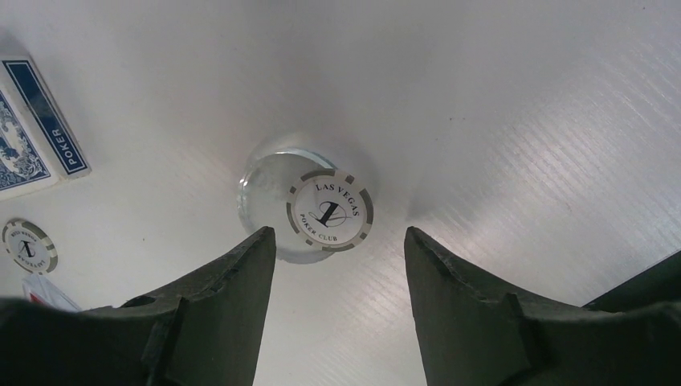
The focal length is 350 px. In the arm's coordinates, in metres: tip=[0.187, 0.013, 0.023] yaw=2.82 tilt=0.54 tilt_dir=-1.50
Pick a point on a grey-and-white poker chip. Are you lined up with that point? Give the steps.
Grey-and-white poker chip: at (29, 245)
Going straight down, the gripper lands at: (343, 224)
Gap right in the picture ≈ -0.216 m
Gap up in the picture ≈ -0.048 m
Picture right, in the arm's axes = (cos(yaw), sin(yaw)) = (cos(2.82), sin(2.82)) = (-0.949, 0.316)
Picture up, in the arm's axes = (-sin(yaw), cos(yaw)) = (-0.316, -0.949)
Move = gap right × picture right + gap up × picture up = -0.216 × (-0.949, 0.316) + (-0.048) × (-0.316, -0.949) = (0.220, -0.023) m
New position = tip + move = (0.187, 0.013) + (0.220, -0.023) = (0.407, -0.010) m
Distance to move = √(0.220² + (-0.023)²) = 0.221 m
Lined up (within 0.02 m)? 0.221 ≥ 0.02, so no
